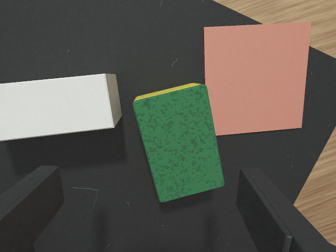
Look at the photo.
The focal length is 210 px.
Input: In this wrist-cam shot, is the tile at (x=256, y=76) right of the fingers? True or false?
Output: true
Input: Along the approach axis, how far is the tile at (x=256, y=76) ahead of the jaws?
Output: 100 mm
